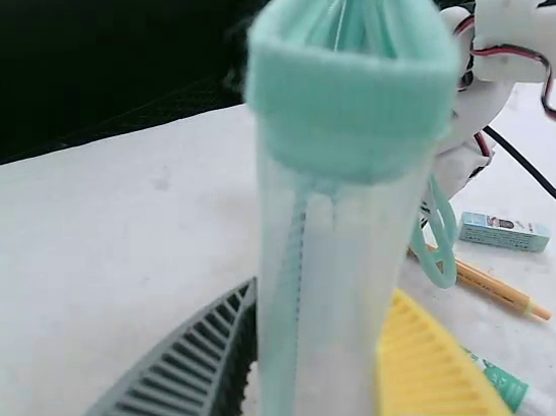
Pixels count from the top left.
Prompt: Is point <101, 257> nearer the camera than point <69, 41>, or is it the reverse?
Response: point <101, 257>

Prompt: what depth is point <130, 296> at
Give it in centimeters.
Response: 29.9 cm

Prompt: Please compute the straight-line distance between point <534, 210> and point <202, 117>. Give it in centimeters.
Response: 31.1 cm

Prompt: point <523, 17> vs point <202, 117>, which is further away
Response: point <202, 117>

